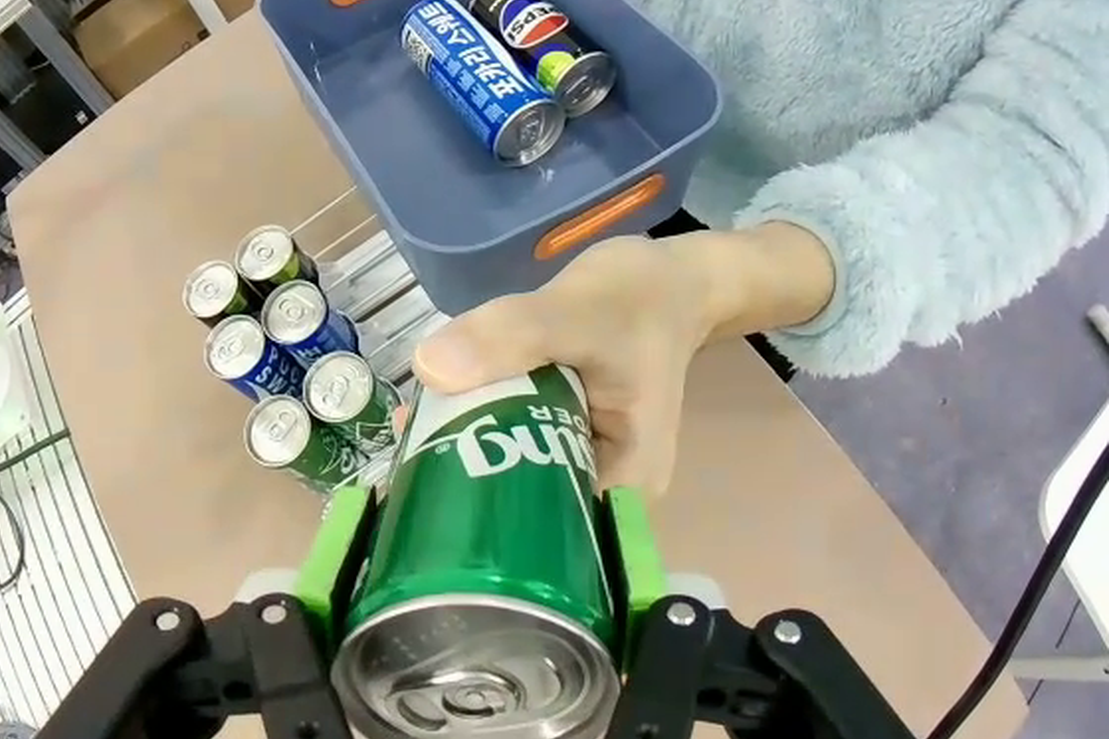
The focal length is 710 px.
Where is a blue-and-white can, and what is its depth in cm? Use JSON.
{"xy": [468, 66], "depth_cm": 42.6}
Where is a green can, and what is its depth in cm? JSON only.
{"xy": [482, 621], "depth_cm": 10.1}
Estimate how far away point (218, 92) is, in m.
0.840
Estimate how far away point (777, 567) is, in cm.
52.0
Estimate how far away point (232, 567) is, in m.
0.597
